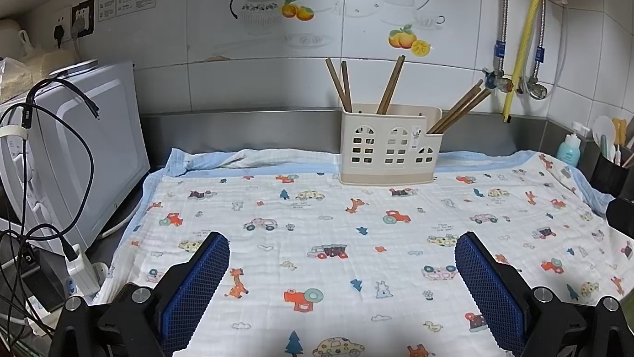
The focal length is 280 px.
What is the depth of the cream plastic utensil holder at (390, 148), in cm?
54.6
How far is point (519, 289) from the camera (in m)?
0.07
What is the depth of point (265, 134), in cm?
58.3
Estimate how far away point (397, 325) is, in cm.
26.8
